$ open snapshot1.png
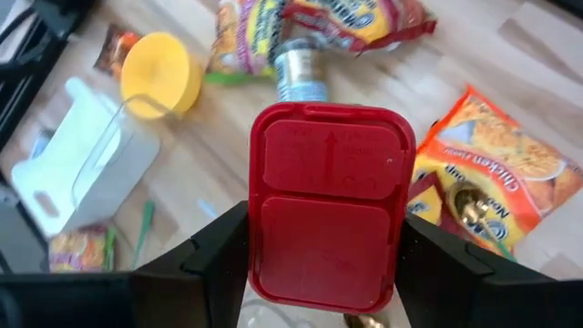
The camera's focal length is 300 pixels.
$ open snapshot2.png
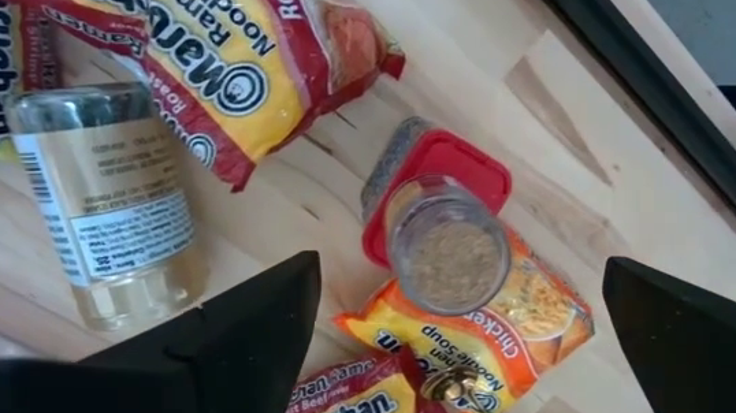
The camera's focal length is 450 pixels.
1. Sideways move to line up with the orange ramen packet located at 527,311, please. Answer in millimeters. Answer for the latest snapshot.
right 53
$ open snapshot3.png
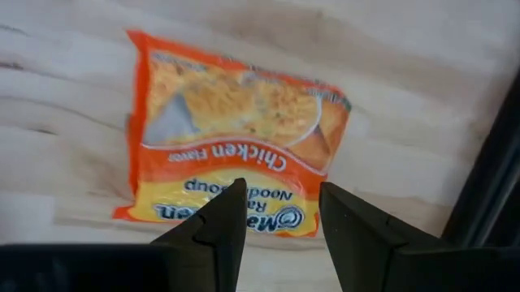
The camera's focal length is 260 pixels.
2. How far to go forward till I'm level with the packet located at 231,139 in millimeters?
54
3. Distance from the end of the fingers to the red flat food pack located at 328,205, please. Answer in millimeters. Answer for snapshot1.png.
23
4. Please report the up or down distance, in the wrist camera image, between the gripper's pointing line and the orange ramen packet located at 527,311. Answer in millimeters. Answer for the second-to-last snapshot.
down 107
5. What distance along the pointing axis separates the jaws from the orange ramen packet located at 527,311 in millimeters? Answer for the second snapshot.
137
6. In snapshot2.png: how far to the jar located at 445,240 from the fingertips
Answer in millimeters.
31
